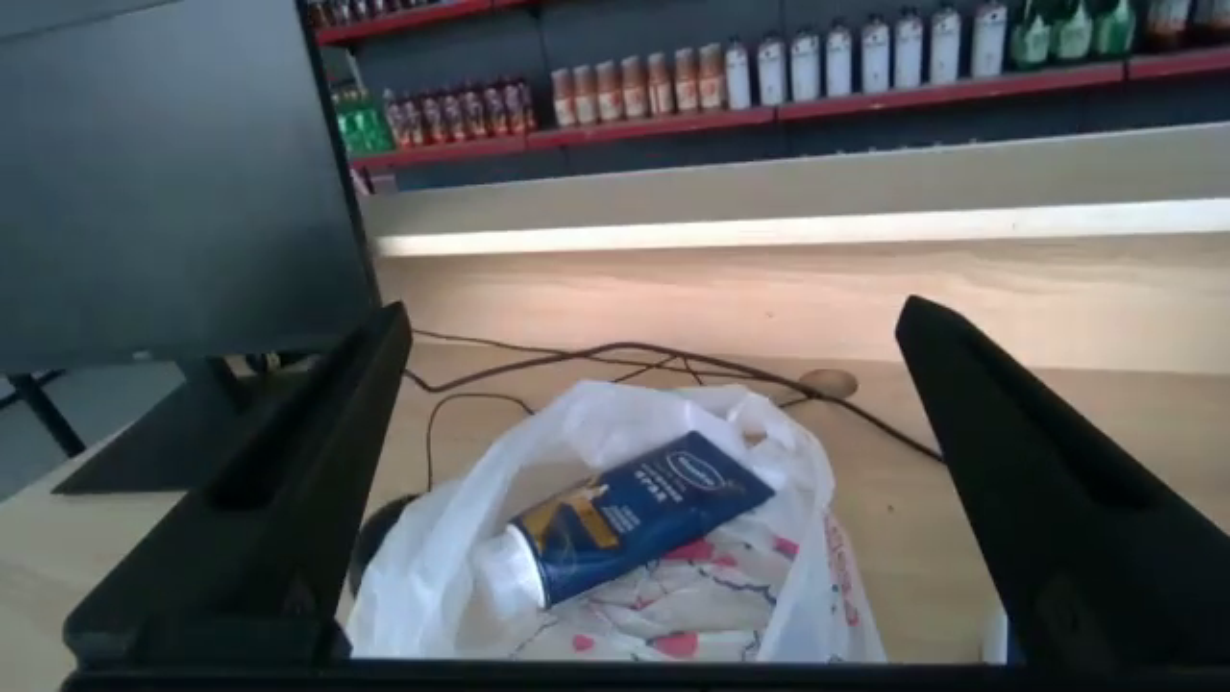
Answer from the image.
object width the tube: 0.068 meters
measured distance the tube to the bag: 0.068 meters
